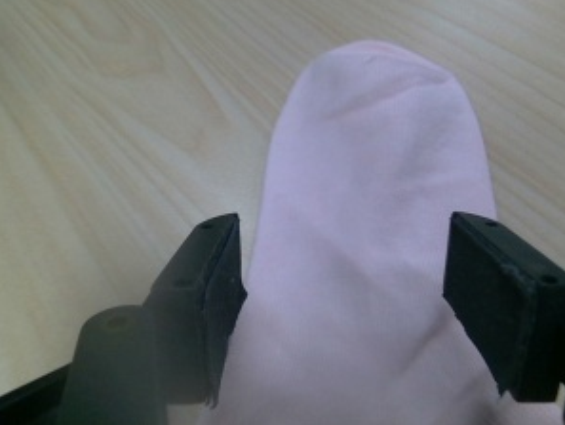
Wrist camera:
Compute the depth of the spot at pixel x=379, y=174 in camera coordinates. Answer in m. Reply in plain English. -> The spot at pixel x=379, y=174 sits 0.146 meters from the camera.
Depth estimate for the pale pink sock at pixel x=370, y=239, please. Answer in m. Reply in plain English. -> The pale pink sock at pixel x=370, y=239 sits 0.133 meters from the camera.
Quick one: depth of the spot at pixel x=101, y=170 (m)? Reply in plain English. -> From the viewpoint of this photo, the spot at pixel x=101, y=170 is 0.163 meters away.
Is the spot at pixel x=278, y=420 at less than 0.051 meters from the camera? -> No
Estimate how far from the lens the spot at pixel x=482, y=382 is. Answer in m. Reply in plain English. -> From where the picture was taken, the spot at pixel x=482, y=382 is about 0.108 meters away.
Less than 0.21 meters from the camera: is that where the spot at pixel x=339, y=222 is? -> Yes
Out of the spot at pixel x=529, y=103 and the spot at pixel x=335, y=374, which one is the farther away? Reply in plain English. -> Of the spot at pixel x=529, y=103 and the spot at pixel x=335, y=374, the more distant from the viewpoint is the spot at pixel x=529, y=103.
